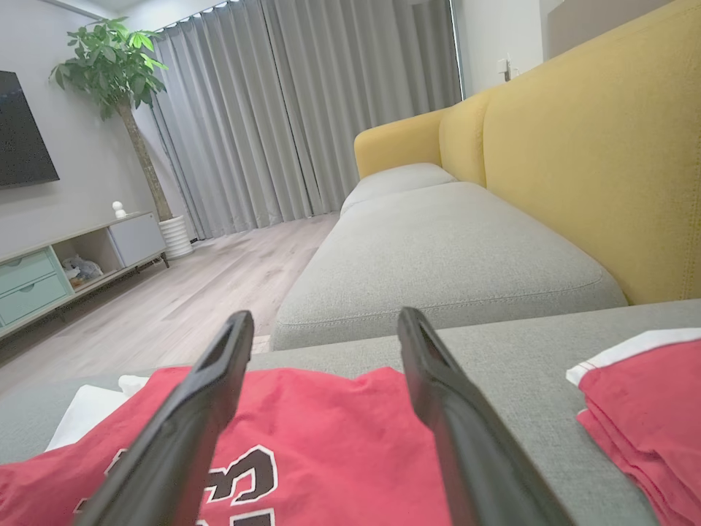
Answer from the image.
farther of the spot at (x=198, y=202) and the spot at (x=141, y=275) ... the spot at (x=198, y=202)
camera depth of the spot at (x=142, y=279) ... 2.72 m
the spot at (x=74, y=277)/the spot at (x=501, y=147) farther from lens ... the spot at (x=74, y=277)
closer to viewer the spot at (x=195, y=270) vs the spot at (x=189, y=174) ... the spot at (x=195, y=270)
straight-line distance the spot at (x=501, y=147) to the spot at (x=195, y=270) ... 2.19 m
